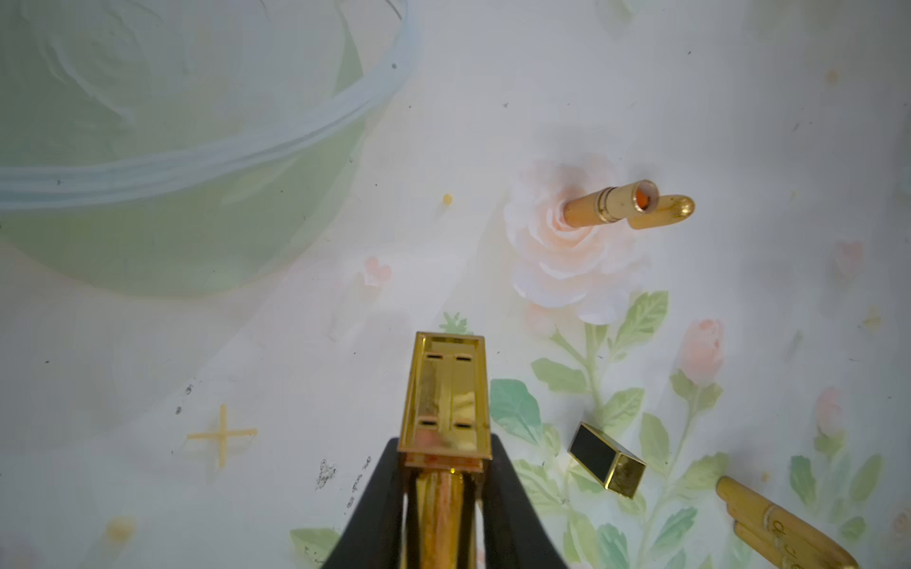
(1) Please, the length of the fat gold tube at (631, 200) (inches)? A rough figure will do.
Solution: 2 in or so.
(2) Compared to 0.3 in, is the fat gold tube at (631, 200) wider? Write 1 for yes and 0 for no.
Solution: 1
